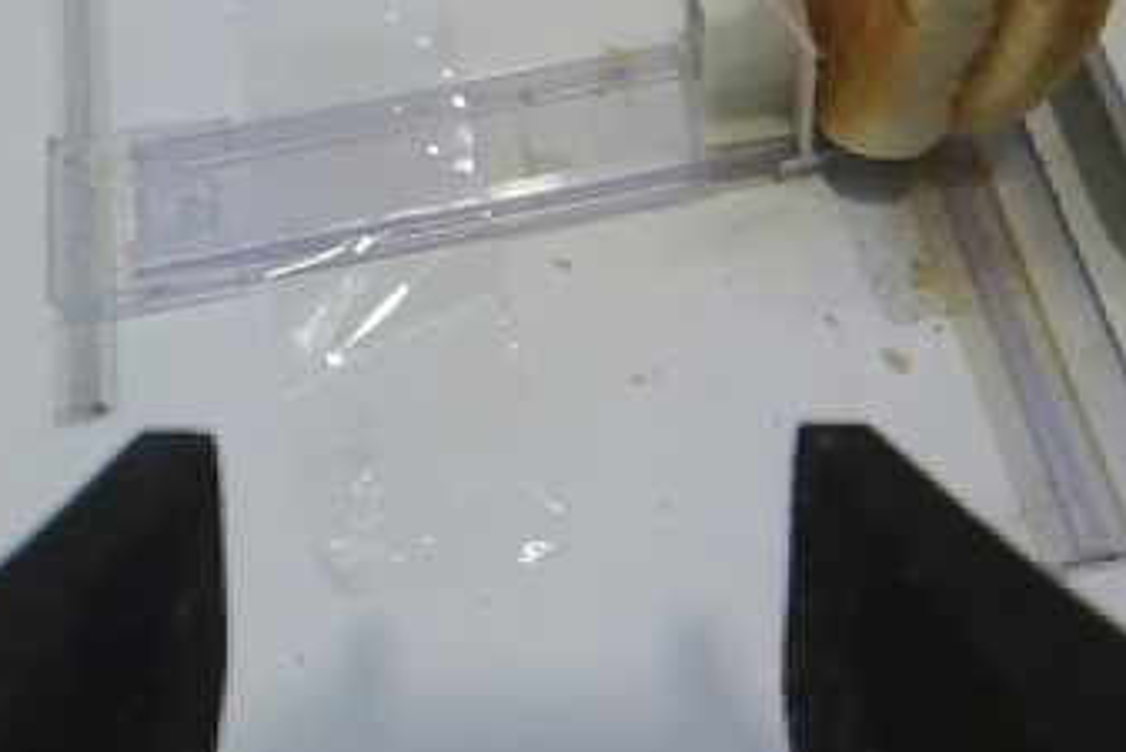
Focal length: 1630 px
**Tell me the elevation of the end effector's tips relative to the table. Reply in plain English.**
The tool tip's height over the table is 15.8 cm.

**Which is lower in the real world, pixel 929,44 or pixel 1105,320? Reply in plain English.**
Of pixel 929,44 and pixel 1105,320, pixel 1105,320 is lower.

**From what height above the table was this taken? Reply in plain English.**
The lens's height over the table is 27.4 cm.

